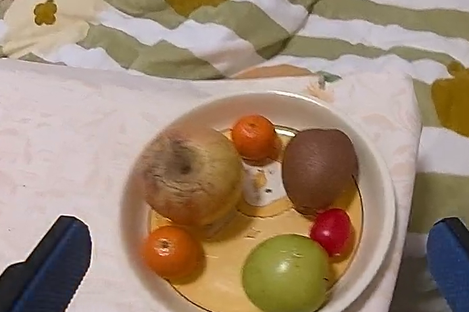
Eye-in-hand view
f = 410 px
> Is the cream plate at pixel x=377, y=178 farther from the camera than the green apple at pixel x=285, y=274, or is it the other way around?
the cream plate
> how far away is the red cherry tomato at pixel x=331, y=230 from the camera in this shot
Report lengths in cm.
~25.7cm
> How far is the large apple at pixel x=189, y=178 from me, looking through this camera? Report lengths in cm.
~25.8cm
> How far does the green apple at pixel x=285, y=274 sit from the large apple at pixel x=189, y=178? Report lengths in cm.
~8.7cm
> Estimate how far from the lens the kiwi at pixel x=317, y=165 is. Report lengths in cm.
~27.4cm
